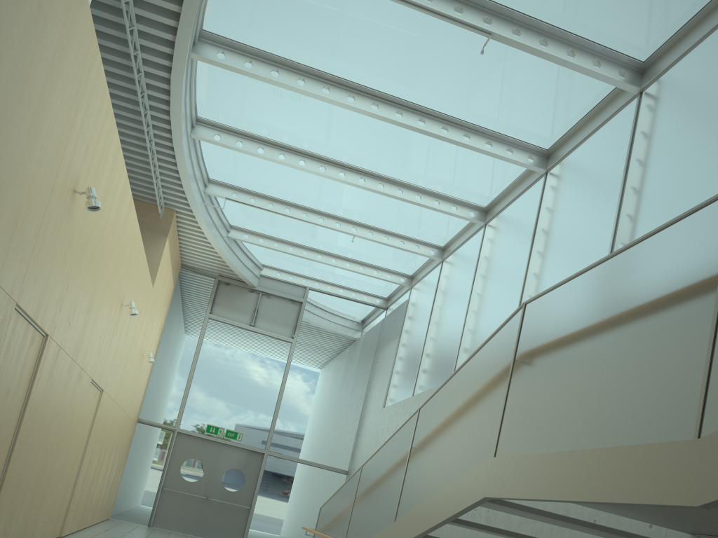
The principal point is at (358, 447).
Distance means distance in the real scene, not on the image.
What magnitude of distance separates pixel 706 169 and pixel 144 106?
248 inches

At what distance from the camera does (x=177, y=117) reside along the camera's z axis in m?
7.27

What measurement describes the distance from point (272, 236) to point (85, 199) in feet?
22.9

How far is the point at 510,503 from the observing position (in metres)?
3.74

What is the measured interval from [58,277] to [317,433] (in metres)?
8.88

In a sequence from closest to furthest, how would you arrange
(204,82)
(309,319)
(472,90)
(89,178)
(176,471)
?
(89,178), (472,90), (204,82), (176,471), (309,319)

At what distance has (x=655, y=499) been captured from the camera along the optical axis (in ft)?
7.33

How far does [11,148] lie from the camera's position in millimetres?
3488

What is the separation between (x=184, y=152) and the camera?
8077mm

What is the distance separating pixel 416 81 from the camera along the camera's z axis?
6714mm

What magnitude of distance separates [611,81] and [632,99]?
35 centimetres

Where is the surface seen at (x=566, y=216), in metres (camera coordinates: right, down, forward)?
(2.39, -2.66, 6.86)

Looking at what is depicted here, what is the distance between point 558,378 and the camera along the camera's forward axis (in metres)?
3.13

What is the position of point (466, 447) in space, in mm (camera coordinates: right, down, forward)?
(726, 1, 4021)

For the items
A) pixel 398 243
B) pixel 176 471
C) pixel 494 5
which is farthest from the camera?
pixel 176 471

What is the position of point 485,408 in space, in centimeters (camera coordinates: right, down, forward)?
(83, -26, 389)

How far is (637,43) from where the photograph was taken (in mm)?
5695

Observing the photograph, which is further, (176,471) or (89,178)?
(176,471)

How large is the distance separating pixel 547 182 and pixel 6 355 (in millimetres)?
6498

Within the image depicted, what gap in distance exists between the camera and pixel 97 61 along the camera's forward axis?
4.52 metres

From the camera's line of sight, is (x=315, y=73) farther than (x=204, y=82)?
No

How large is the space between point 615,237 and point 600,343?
3.59m

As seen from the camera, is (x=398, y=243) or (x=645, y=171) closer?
(x=645, y=171)
